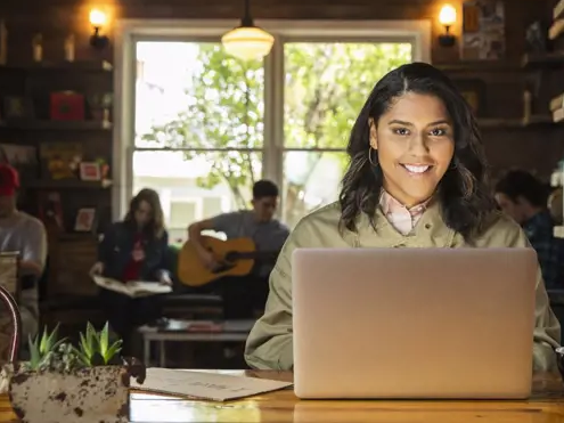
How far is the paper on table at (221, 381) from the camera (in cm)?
160.5
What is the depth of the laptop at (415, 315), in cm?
137.9
